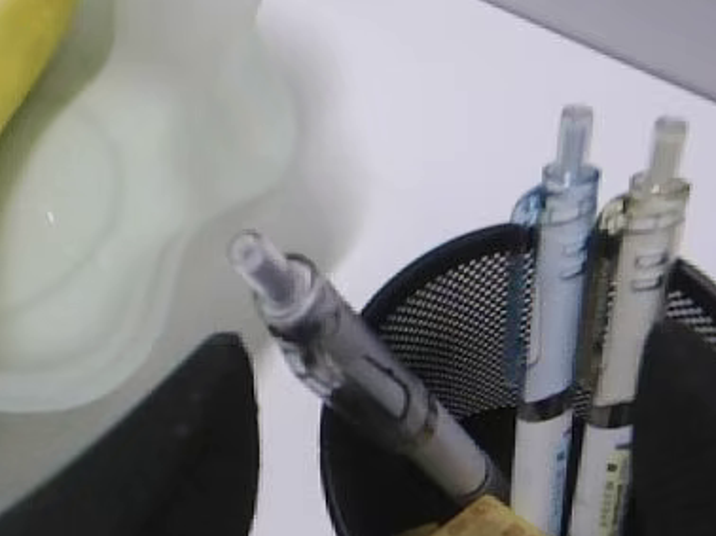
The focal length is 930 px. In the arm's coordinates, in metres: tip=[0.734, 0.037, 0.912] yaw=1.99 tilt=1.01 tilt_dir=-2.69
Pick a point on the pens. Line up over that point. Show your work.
Pens: at (557, 328)
Spot straight below the gripper: (464, 527)
Offset right in the image ≈ 0.017 m
Offset up in the image ≈ 0.023 m
Image right, in the arm's axes = (cos(yaw), sin(yaw)) = (cos(1.99), sin(1.99)) = (-0.407, 0.913)
Image up, in the arm's axes = (-sin(yaw), cos(yaw)) = (-0.913, -0.407)
Move = offset right × image right + offset up × image up = 0.017 × (-0.407, 0.913) + 0.023 × (-0.913, -0.407) = (-0.028, 0.006) m
Goal = tip + move = (0.734, 0.037) + (-0.028, 0.006) = (0.706, 0.043) m
Length of the move = √((-0.028)² + 0.006²) = 0.029 m
Lined up before moving (within 0.02 m)? 0.029 ≥ 0.02, so no
